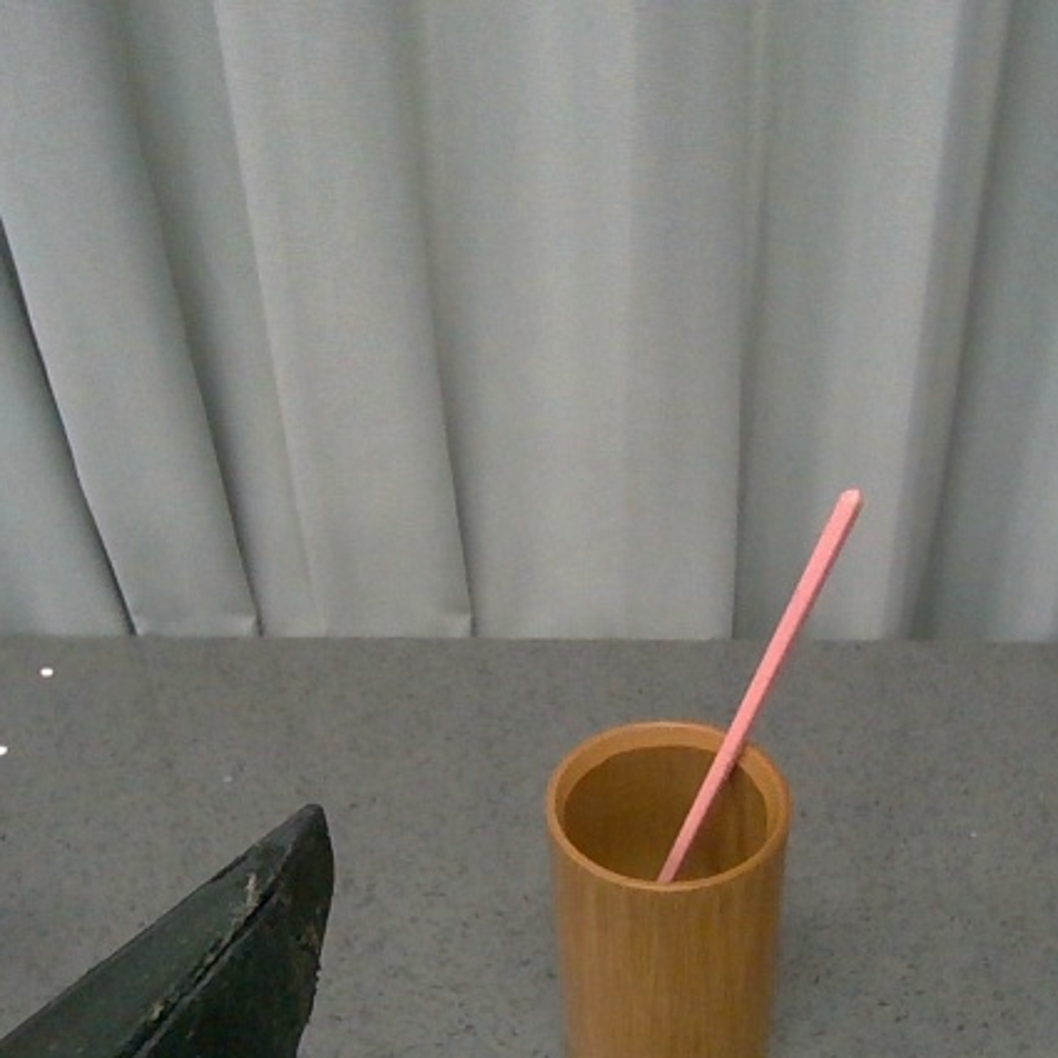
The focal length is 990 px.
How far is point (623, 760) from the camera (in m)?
0.355
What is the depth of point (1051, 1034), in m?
0.392
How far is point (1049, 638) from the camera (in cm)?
65.3
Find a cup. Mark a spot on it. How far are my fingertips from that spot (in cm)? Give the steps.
Where the fingertips would meet: pixel (713, 832), depth ≈ 10.0 cm
Cup: pixel (665, 964), depth ≈ 30.9 cm
Forward = object depth − fingertip depth = 30.9 − 10.0 = 20.9 cm
Right of the fingertips ≈ 0.2 cm
Down from the fingertips ≈ 8.8 cm
Distance = √(forward² + right² + down²) = √(20.9² + 0.2² + 8.8²) = 22.7 cm
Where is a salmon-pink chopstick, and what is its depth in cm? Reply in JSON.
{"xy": [847, 509], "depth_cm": 32.5}
